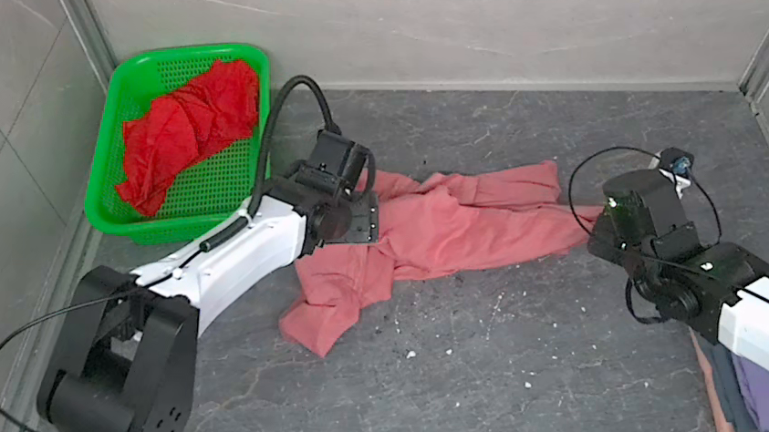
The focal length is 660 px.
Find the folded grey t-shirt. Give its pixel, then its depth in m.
(743, 423), 0.802 m
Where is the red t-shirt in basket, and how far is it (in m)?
(225, 101), 1.147 m
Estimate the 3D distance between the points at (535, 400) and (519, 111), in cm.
51.9
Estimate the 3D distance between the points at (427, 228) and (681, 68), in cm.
62.7
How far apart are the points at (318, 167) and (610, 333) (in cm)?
49.6
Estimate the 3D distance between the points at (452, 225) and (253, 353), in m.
0.330
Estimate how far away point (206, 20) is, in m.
1.150
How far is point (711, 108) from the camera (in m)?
1.216
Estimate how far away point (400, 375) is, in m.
0.891
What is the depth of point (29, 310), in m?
1.006
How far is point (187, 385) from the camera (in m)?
0.498
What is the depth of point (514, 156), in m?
1.134
